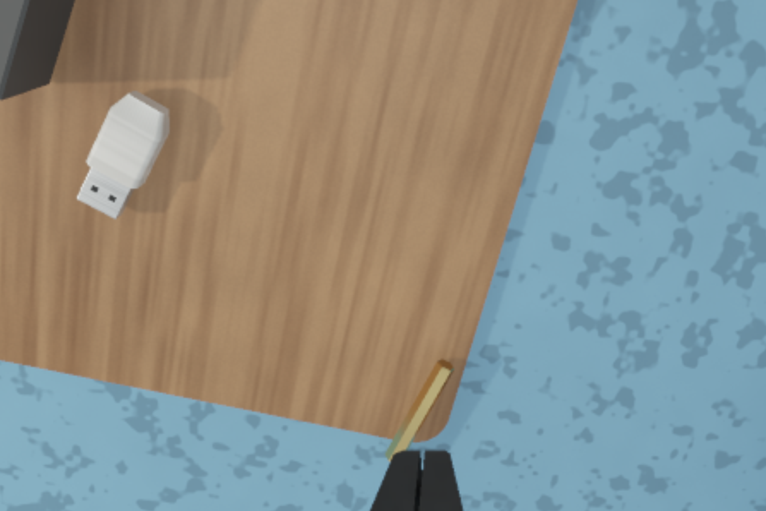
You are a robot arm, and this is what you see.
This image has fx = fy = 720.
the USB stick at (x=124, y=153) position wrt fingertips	left: 9.1 cm, up: 0.9 cm, forward: 11.8 cm
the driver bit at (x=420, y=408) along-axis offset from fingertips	12.0 cm
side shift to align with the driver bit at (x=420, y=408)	left: 1.0 cm
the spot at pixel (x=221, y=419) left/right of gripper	left
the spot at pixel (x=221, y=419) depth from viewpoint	24.9 cm
